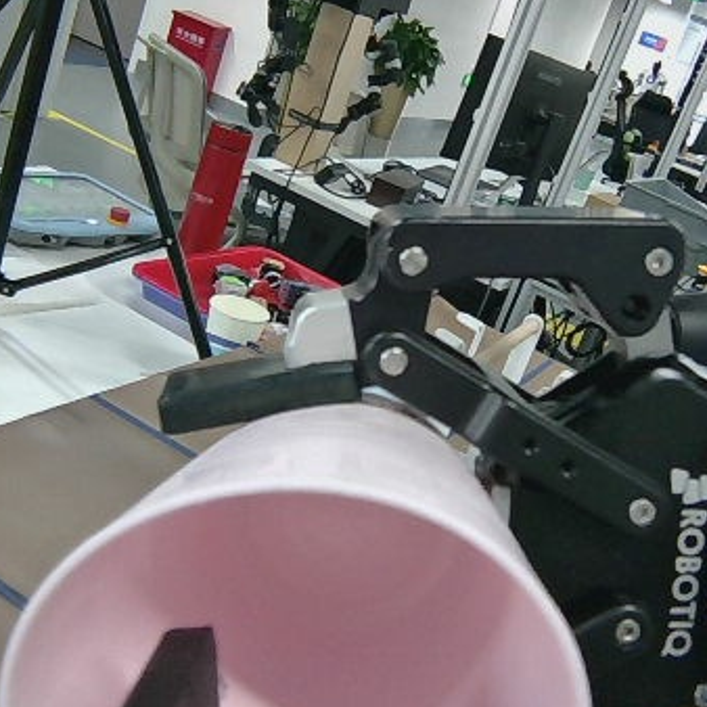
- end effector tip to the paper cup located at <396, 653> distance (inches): 1.3
